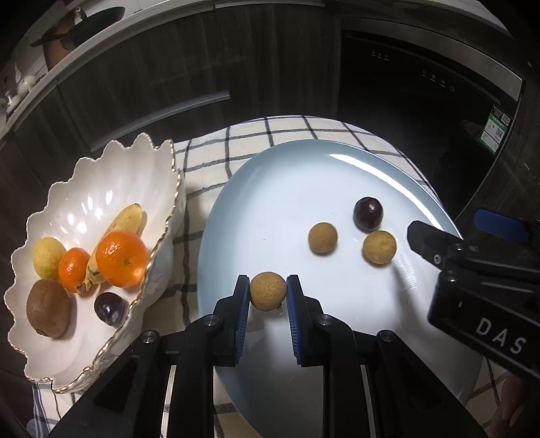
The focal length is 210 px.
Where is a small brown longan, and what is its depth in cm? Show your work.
Position in the image: (323, 235)
Edges: (322, 222), (322, 253)
Size in pixels = 253 - 222 = 31 px
Actual size ≈ 2.4 cm
Depth = focal length × actual size / size in pixels = 210 × 2.4 / 31 = 16.3 cm
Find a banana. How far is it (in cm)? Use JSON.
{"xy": [132, 218], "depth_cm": 17.7}
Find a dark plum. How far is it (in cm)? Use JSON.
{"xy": [368, 209], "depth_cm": 15.8}
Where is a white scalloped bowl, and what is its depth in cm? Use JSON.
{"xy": [141, 174], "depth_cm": 21.1}
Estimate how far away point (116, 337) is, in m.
0.077
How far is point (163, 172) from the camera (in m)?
0.183
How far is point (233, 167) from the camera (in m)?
0.241
